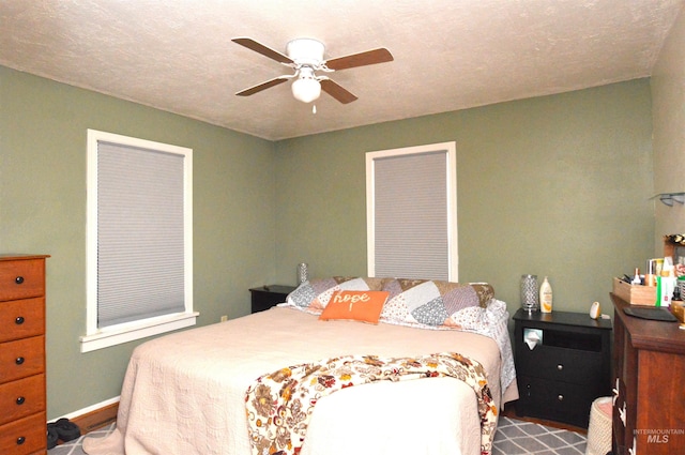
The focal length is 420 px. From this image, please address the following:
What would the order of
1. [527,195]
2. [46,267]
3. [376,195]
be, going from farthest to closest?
1. [376,195]
2. [527,195]
3. [46,267]

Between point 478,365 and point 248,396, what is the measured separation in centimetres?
125

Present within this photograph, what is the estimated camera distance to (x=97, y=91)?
10.6ft

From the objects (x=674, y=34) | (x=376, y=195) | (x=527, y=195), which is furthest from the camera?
(x=376, y=195)

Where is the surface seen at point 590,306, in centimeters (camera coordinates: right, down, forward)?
(197, 63, 329)

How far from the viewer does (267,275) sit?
4.89 m

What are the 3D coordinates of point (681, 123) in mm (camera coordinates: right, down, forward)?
(1740, -533, 2133)

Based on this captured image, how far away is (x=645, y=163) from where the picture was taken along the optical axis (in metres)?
3.12

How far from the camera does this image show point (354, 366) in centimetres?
212

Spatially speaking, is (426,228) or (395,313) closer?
(395,313)

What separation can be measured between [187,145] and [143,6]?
202 cm

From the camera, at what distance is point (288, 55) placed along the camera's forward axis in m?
2.49

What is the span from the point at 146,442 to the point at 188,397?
466 mm

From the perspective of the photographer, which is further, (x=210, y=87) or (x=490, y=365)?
(x=210, y=87)

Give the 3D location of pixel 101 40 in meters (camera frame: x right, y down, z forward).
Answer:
(-1.39, -1.08, 2.39)

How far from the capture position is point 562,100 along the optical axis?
11.2ft

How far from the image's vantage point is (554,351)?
9.93 ft

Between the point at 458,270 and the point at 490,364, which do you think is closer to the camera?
the point at 490,364

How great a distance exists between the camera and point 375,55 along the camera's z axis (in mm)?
2068

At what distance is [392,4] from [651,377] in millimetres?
1869

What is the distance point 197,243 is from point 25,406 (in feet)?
6.24

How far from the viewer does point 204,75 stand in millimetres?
2953

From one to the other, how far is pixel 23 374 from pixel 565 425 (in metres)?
3.56
